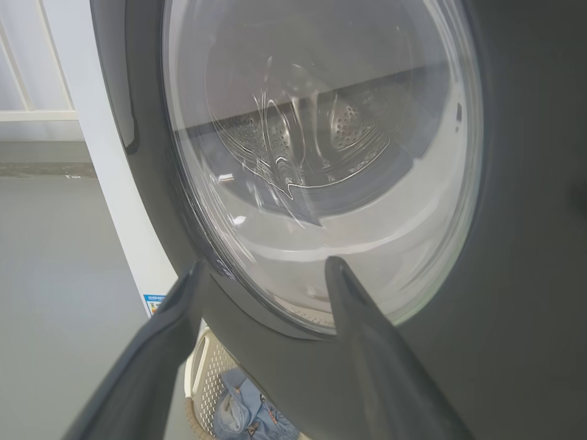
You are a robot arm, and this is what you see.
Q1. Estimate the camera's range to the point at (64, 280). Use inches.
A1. Approximately 27.8 inches.

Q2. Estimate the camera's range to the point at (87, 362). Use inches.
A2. Approximately 21.5 inches.

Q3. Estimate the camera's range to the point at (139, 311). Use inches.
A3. Approximately 25.3 inches.

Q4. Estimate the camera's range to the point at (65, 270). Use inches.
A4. Approximately 28.9 inches.

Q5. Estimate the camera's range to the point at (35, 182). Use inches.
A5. Approximately 41.5 inches.

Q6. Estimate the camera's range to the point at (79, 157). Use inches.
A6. Approximately 41.8 inches.

